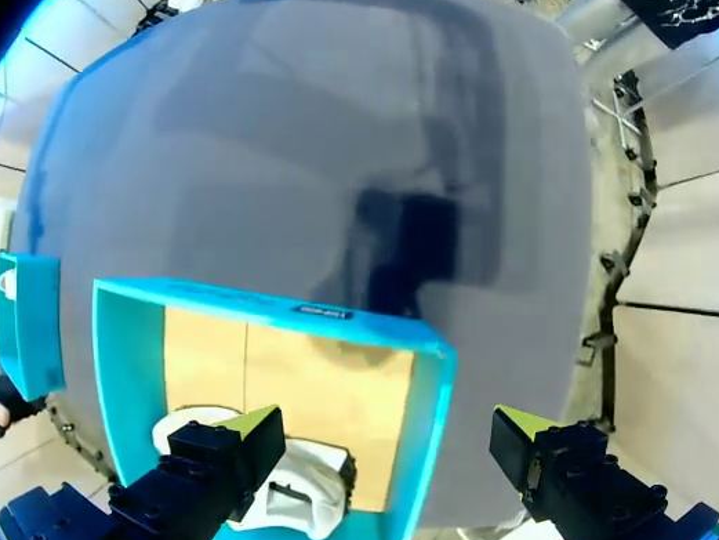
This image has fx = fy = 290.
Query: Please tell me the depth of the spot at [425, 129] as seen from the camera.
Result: Estimated at 0.348 meters.
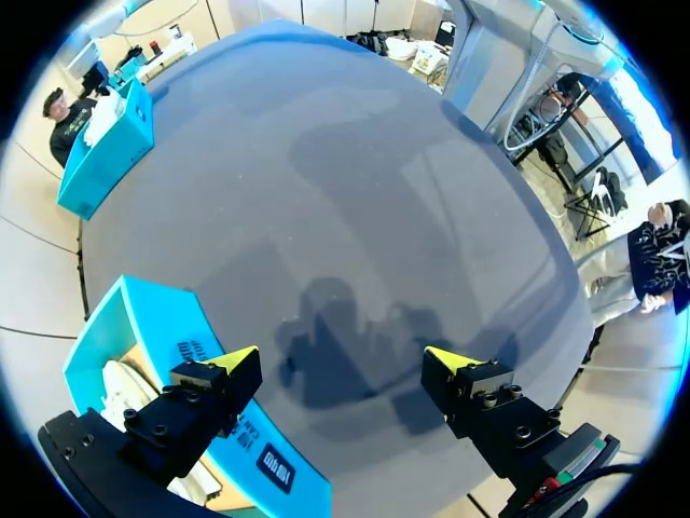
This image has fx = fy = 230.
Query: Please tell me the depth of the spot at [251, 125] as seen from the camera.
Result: Estimated at 0.358 meters.
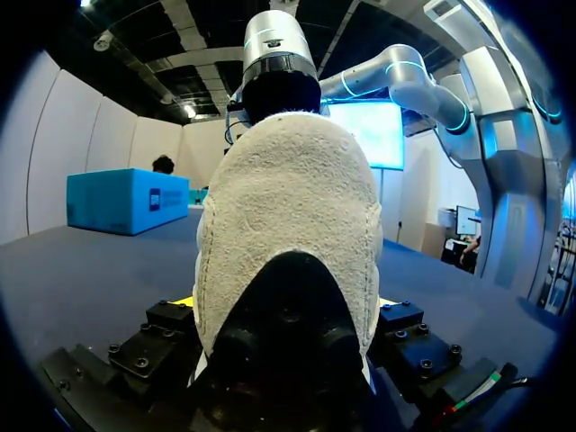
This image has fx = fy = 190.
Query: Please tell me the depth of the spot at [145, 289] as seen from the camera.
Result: Estimated at 0.142 meters.
